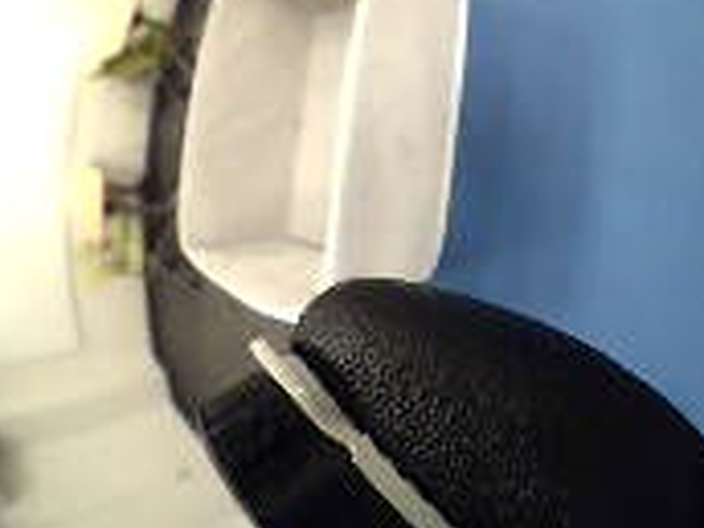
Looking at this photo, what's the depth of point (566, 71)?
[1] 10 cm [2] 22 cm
[2] 22 cm
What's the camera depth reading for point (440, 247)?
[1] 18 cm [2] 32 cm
[2] 32 cm
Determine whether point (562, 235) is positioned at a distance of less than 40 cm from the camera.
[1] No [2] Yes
[2] Yes
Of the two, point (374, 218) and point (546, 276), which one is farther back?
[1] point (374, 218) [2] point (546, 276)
[2] point (546, 276)
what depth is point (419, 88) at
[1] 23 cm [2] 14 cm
[1] 23 cm
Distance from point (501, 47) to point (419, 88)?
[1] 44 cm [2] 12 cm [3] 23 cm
[2] 12 cm
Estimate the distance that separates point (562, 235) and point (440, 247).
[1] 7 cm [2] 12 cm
[2] 12 cm
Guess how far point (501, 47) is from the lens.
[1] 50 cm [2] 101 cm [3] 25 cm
[3] 25 cm
